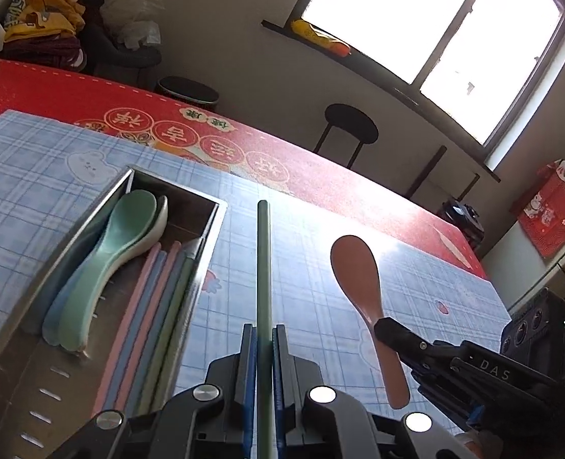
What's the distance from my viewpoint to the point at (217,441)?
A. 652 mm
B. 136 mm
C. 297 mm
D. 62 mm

D

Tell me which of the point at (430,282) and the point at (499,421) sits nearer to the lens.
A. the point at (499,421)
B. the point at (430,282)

A

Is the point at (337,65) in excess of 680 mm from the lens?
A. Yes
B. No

A

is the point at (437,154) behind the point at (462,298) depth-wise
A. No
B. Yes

B

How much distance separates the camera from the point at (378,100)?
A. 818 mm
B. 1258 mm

B

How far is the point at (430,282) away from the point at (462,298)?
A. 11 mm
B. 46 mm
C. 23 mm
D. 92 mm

D

